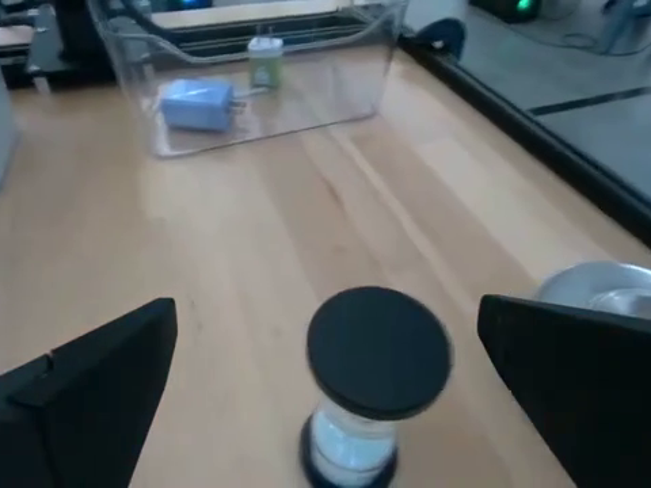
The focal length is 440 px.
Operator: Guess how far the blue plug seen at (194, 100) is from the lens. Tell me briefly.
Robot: The depth is 36.2 cm.
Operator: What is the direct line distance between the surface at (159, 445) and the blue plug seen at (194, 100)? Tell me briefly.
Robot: Straight line: 26.9 cm.
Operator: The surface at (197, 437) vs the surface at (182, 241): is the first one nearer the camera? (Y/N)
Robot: Y.
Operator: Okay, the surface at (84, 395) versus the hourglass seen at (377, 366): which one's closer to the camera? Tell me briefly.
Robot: Closer: the surface at (84, 395)
